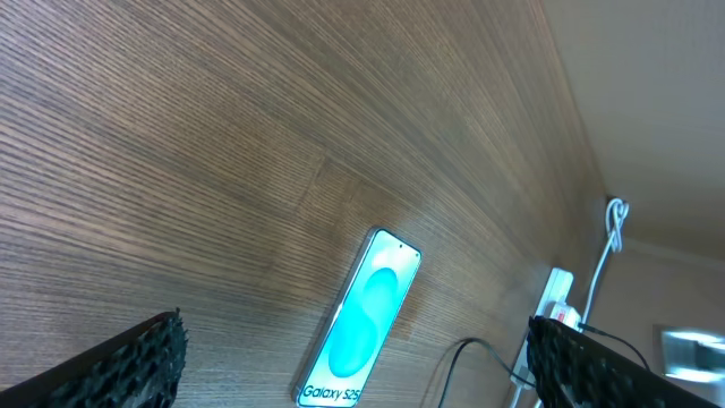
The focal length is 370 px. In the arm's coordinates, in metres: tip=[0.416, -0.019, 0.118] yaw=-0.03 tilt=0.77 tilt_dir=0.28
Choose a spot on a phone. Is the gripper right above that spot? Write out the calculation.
Phone: pixel (346, 351)
Spot straight below the gripper: (187, 222)
Offset right in the picture ≈ 0.105 m
Offset up in the picture ≈ -0.126 m
Picture right, in the arm's axes = (cos(yaw), sin(yaw)) = (cos(-0.03), sin(-0.03)) = (1.000, -0.030)
Picture up, in the arm's axes = (-sin(yaw), cos(yaw)) = (0.030, 1.000)
Move = offset right × picture right + offset up × picture up = 0.105 × (1.000, -0.030) + (-0.126) × (0.030, 1.000) = (0.101, -0.129) m
New position = tip + move = (0.416, -0.019) + (0.101, -0.129) = (0.517, -0.148) m
Distance to move = √(0.101² + (-0.129)²) = 0.164 m
Lined up (within 0.02 m)? 0.164 ≥ 0.02, so no
